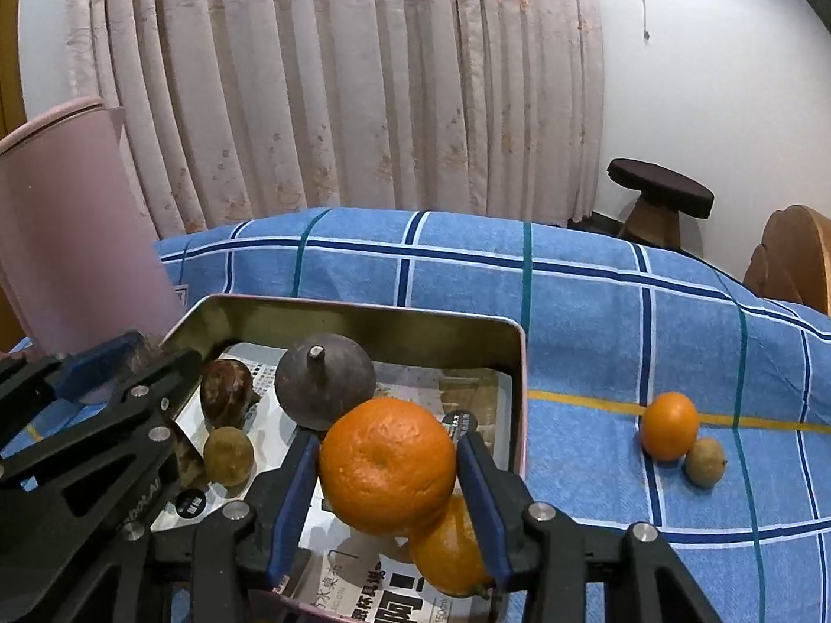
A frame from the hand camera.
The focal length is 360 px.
> Would the small brown fruit at column 228, row 450 get closer to the centre if the camera's view shifted left?
yes
> Suppose the robot picks up the small brown fruit at column 228, row 450, then the large orange at column 386, row 456. Which way does its hand move between the picks, right or left?
right
> Would the small brown fruit at column 228, row 450 need a longer hook than the large orange at column 386, row 456 to pull it in to the camera?
yes
